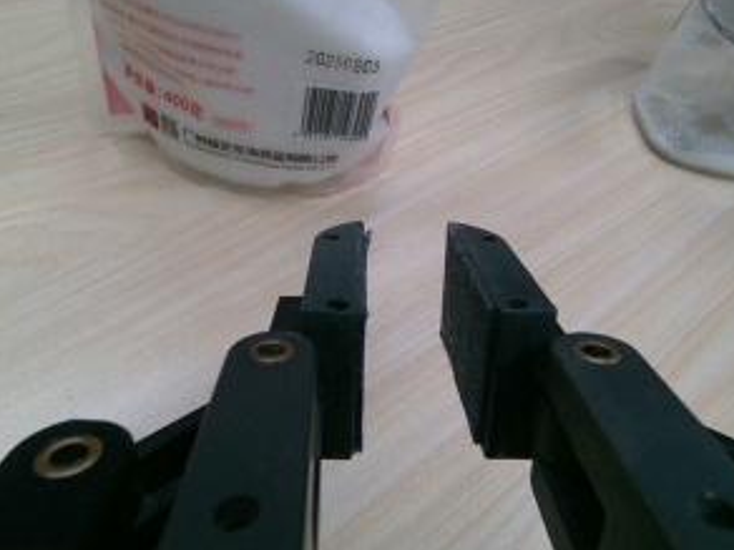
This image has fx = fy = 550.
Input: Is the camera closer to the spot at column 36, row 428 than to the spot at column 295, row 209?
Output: yes
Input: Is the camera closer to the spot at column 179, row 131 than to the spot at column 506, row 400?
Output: no
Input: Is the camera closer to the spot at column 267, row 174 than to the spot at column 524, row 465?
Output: no
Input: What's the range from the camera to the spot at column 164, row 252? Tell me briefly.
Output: Roughly 19.8 cm.
